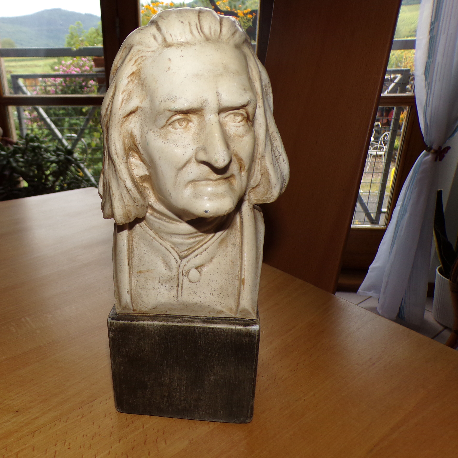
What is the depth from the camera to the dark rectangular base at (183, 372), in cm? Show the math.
Edges: (110, 365), (257, 365)
Real size across the line of sight ≈ 13.4 cm
Size in the image = 257 - 110 = 147 px
Focal length ≈ 430 px
Depth = focal length * real size / size in the image = 430 * 13.4 / 147 = 39.2 cm
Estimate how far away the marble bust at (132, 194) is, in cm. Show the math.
Edges: (200, 7), (188, 316)
Real size across the line of sight ≈ 23.9 cm
Size in the image = sqrt((200 - 188)^2 + (316 - 7)^2) = 309 px
Depth = focal length * real size / size in the image = 430 * 23.9 / 309 = 33.3 cm
